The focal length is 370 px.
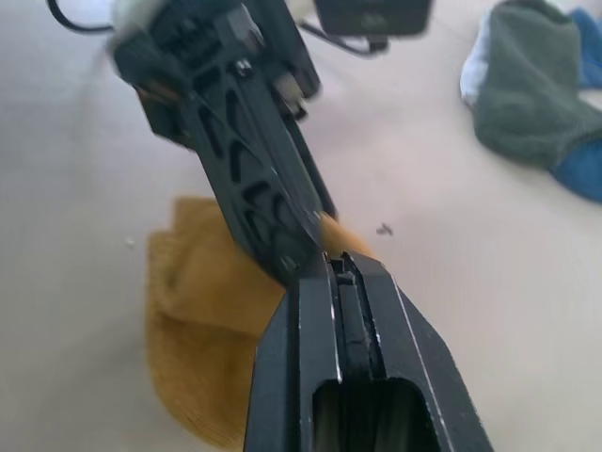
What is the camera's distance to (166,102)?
12.5 centimetres

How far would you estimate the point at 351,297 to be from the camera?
0.07 meters

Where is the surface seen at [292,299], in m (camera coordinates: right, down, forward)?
(-0.001, 0.014, 0.072)

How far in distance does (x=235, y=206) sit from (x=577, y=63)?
0.32 metres

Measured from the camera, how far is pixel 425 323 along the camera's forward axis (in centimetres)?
6.8

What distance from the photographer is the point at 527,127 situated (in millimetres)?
231

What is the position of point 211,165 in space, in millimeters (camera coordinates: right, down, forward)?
(-26, -19, 115)

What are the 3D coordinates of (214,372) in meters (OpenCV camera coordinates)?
(-0.024, 0.044, 0.111)

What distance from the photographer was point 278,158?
110 millimetres

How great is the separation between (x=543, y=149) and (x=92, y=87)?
27.9 centimetres

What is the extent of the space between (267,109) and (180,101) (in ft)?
0.10

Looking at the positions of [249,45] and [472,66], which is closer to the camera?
[249,45]

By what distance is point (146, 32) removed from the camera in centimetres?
11.6

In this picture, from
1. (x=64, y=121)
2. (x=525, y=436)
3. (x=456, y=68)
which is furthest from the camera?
(x=456, y=68)

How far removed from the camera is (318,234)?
110mm

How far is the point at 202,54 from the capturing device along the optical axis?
115 mm

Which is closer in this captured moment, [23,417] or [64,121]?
[23,417]

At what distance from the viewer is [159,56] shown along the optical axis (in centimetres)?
11.6

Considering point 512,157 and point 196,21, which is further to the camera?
point 512,157

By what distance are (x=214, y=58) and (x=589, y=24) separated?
1.172ft

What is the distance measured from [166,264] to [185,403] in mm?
42

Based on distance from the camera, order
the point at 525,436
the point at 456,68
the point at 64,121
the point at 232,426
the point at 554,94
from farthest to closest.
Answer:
the point at 456,68, the point at 554,94, the point at 64,121, the point at 525,436, the point at 232,426

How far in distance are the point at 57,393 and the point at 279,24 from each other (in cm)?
14.8
